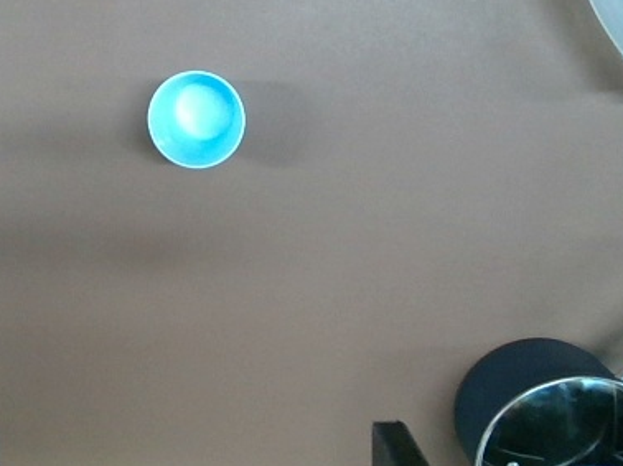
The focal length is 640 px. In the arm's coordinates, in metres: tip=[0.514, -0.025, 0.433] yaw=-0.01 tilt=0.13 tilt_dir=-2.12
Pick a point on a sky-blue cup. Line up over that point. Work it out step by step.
Sky-blue cup: at (195, 121)
Going straight down, the gripper lands at: (244, 158)
Error right in the image ~ -0.044 m
Error up in the image ~ 0.037 m
Image right, in the arm's axes = (cos(yaw), sin(yaw)) = (cos(-0.01), sin(-0.01)) = (1.000, -0.010)
Image up, in the arm's axes = (-sin(yaw), cos(yaw)) = (0.010, 1.000)
Move = error right * image right + error up * image up = -0.044 * (1.000, -0.010) + 0.037 * (0.010, 1.000) = (-0.044, 0.037) m
Target = tip + move = (0.514, -0.025) + (-0.044, 0.037) = (0.470, 0.012) m
Length of the move = sqrt((-0.044)**2 + 0.037**2) = 0.057 m
Lined up before the move (within 0.02 m)? 0.057 >= 0.02, so no
